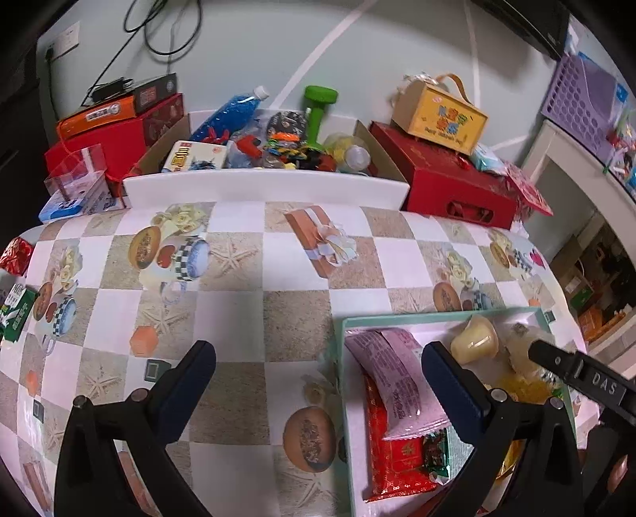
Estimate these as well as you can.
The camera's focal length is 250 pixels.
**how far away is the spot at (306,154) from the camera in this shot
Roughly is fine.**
about 44 cm

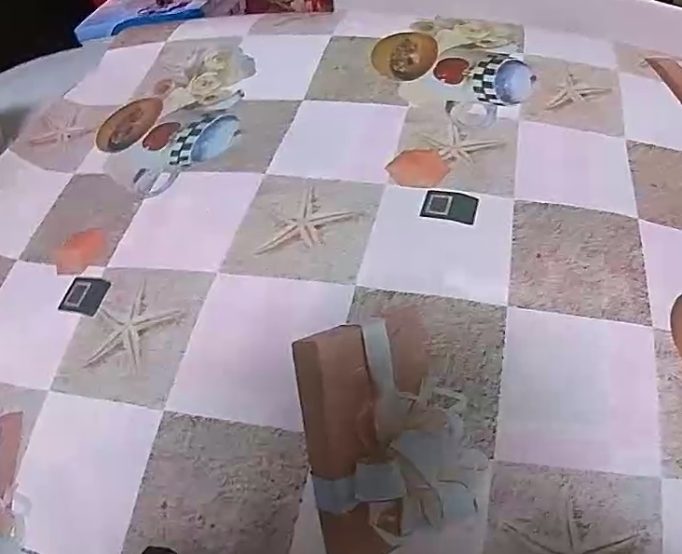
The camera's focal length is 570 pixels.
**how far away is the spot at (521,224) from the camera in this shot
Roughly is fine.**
about 25 cm

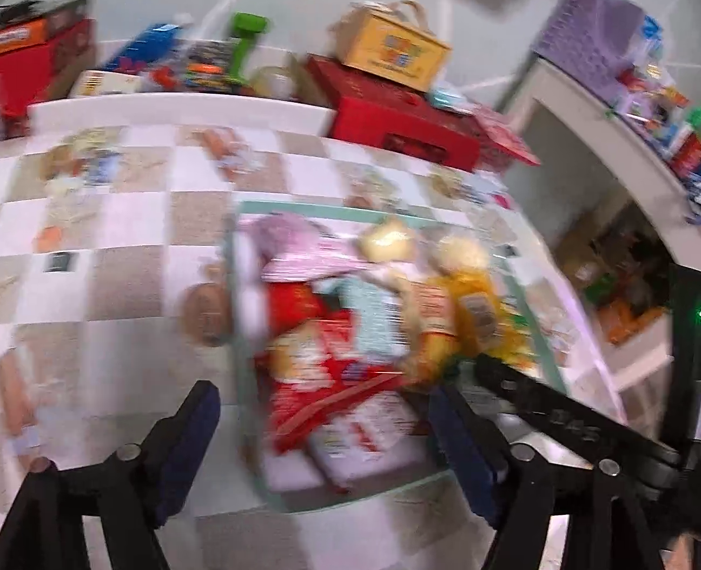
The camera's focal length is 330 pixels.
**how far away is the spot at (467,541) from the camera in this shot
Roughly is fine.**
about 18 cm

